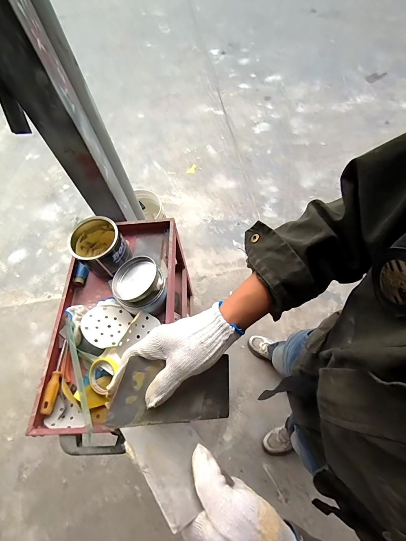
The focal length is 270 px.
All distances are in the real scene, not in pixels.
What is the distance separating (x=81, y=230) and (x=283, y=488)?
1273 millimetres

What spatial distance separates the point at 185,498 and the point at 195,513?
1.4cm

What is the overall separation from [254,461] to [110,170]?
4.242 feet

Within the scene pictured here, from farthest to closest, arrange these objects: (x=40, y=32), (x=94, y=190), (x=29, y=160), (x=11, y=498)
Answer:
(x=29, y=160) → (x=11, y=498) → (x=94, y=190) → (x=40, y=32)

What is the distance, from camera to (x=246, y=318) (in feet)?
1.030

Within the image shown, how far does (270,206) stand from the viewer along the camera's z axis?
1.810 meters

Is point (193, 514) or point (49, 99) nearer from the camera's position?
point (193, 514)

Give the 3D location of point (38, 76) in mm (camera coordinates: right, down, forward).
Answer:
(-342, -403, 551)

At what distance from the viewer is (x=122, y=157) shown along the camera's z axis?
2179mm

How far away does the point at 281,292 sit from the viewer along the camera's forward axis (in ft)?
1.055

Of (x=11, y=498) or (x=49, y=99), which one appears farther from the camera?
(x=11, y=498)

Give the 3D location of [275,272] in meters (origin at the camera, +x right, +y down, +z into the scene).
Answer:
(0.087, 0.002, 0.320)

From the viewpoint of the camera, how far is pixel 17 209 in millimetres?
1936

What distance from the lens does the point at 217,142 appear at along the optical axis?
84.29 inches

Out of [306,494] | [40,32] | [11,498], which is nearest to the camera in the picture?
[40,32]

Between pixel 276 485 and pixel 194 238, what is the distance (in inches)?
52.06

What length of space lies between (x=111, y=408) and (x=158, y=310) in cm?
49.0

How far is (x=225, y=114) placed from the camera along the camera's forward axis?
2238 millimetres

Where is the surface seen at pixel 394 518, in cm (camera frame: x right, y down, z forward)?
(16.8, 21.7, 23.3)

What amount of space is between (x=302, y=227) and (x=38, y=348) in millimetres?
1638

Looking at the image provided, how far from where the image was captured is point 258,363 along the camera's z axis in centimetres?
134.1

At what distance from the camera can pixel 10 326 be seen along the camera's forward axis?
155.4 centimetres

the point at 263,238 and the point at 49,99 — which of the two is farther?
the point at 49,99
